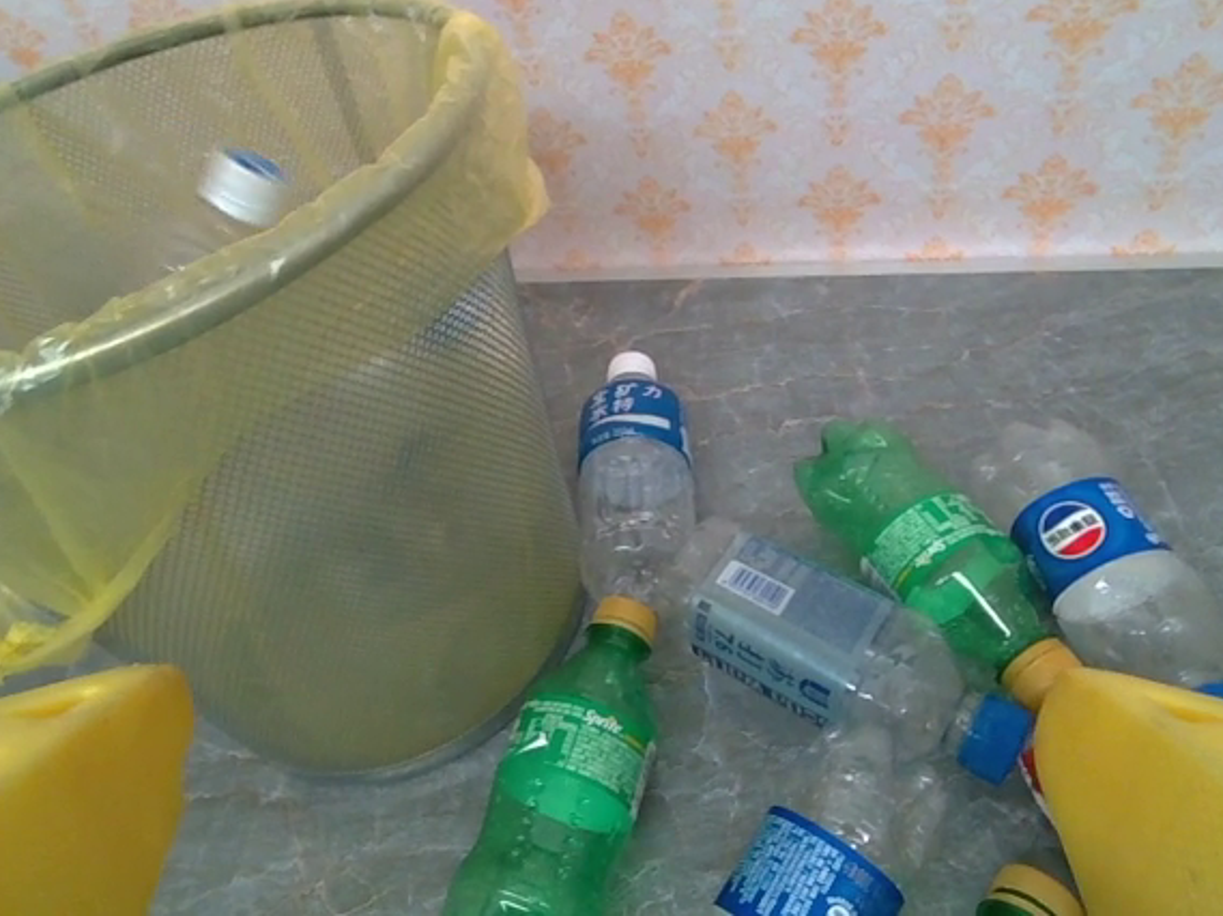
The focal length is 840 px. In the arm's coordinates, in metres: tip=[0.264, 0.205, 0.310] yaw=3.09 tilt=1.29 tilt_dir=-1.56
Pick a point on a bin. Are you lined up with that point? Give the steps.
Bin: pixel (198, 282)
Spot straight below the gripper: below the picture
Error right in the picture: about -0.102 m
Error up in the picture: about 0.120 m
Picture right, in the arm's axes = (cos(yaw), sin(yaw)) = (cos(3.09), sin(3.09)) = (-0.999, 0.052)
Picture up, in the arm's axes = (-sin(yaw), cos(yaw)) = (-0.052, -0.999)
Move = error right * picture right + error up * picture up = -0.102 * (-0.999, 0.052) + 0.120 * (-0.052, -0.999) = (0.096, -0.125) m
Target = tip + move = (0.264, 0.205) + (0.096, -0.125) = (0.360, 0.080) m
Distance to move = sqrt(0.096^2 + (-0.125)^2) = 0.158 m
Lined up (within 0.02 m)? 0.158 >= 0.02, so no
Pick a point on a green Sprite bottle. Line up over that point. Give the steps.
Green Sprite bottle: pixel (564, 766)
Spot straight below the gripper: below the picture
Error right in the picture: about -0.070 m
Error up in the picture: about 0.100 m
Picture right, in the arm's axes = (cos(yaw), sin(yaw)) = (cos(3.09), sin(3.09)) = (-0.999, 0.052)
Picture up, in the arm's axes = (-sin(yaw), cos(yaw)) = (-0.052, -0.999)
Move = error right * picture right + error up * picture up = -0.070 * (-0.999, 0.052) + 0.100 * (-0.052, -0.999) = (0.065, -0.104) m
Target = tip + move = (0.264, 0.205) + (0.065, -0.104) = (0.329, 0.101) m
Distance to move = sqrt(0.065^2 + (-0.104)^2) = 0.123 m
Already lined up (within 0.02 m)? 0.123 >= 0.02, so no
